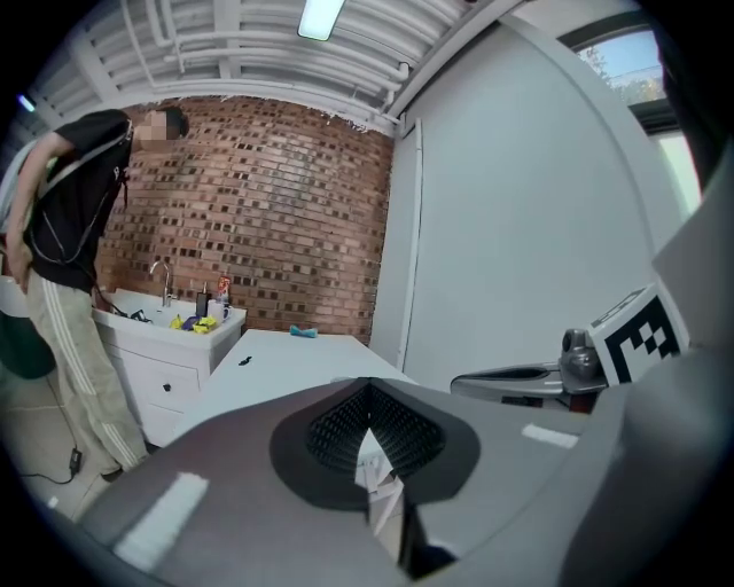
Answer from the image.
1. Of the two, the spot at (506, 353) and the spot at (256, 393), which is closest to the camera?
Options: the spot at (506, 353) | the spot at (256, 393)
the spot at (256, 393)
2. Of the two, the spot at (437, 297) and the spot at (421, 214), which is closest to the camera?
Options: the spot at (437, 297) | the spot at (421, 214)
the spot at (437, 297)
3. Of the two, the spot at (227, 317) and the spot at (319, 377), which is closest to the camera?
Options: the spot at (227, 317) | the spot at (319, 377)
the spot at (319, 377)
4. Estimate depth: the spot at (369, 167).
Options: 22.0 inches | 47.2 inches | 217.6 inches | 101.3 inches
47.2 inches
